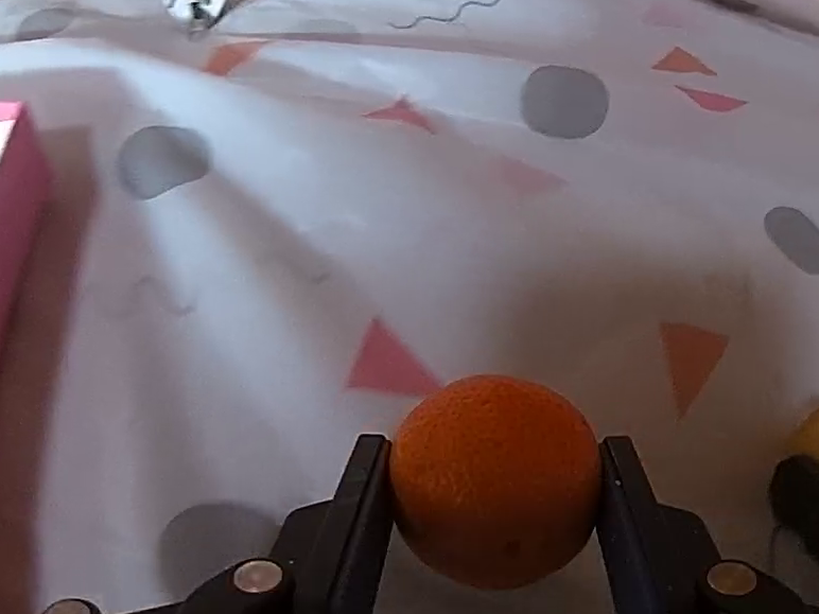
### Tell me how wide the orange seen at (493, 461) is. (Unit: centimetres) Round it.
Approx. 3 cm

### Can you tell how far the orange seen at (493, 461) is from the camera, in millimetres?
Approx. 101 mm

